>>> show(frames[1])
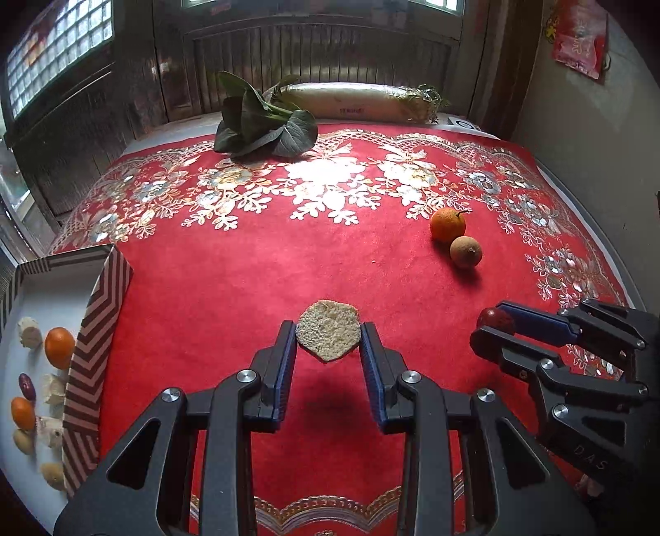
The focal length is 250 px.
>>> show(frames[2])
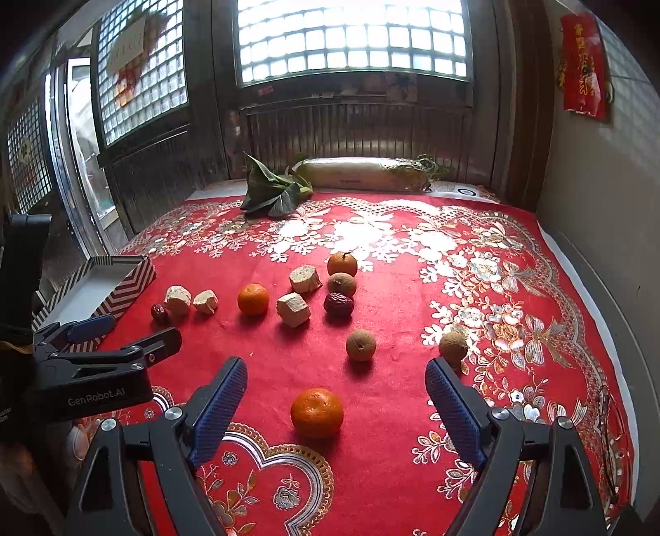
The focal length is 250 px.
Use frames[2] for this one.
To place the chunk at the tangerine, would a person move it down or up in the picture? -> Down.
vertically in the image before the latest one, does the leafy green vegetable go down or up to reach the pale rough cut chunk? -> Down.
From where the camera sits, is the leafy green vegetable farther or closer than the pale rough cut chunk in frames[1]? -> Farther.
